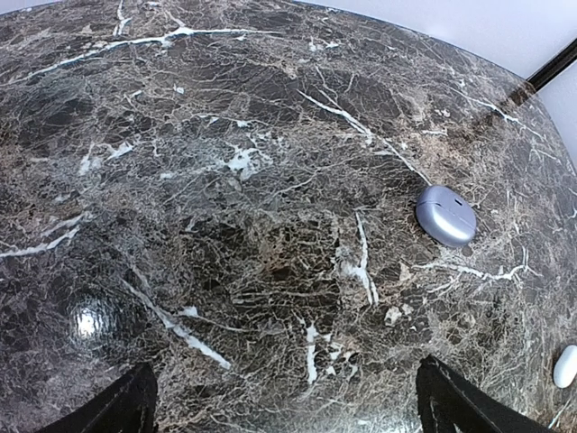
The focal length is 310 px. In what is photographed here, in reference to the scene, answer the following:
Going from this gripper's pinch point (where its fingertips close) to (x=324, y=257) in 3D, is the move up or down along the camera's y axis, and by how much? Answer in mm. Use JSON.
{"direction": "up", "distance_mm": 26}

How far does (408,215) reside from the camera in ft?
0.821

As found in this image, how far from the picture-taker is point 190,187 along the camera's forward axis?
206mm

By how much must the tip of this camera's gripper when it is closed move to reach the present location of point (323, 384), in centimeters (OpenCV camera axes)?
(2.5, 5.6, 9.0)

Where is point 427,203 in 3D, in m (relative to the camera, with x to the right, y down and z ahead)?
(0.120, -0.012, 0.234)

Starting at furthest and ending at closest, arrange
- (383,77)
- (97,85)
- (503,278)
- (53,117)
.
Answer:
(383,77) → (503,278) → (97,85) → (53,117)

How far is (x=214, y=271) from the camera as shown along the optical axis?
191mm

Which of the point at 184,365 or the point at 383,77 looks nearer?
the point at 184,365

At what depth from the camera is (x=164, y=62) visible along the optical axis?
238mm

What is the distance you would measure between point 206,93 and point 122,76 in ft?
0.256

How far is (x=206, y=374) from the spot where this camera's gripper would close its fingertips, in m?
0.097

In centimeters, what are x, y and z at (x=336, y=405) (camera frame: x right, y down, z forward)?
(3.7, 12.6, 17.9)

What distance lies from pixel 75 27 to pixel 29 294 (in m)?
0.264

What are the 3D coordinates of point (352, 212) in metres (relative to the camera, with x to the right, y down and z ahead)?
(0.056, -0.004, 0.235)

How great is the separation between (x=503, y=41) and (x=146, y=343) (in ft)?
2.428

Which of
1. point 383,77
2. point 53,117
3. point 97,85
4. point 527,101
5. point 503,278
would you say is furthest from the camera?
point 527,101

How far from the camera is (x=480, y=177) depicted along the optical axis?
30.4 cm

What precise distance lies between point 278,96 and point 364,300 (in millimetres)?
183

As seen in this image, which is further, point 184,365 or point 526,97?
point 526,97

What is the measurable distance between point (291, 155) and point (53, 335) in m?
0.213

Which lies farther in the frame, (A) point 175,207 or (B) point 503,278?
(B) point 503,278

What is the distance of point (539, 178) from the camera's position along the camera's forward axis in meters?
0.359

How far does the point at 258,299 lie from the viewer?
0.631 ft

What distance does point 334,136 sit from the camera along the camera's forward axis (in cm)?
25.7

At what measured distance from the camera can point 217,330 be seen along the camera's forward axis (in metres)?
0.178

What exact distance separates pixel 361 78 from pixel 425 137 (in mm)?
92

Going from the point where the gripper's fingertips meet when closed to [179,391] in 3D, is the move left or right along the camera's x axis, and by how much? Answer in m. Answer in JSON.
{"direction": "left", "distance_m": 0.063}
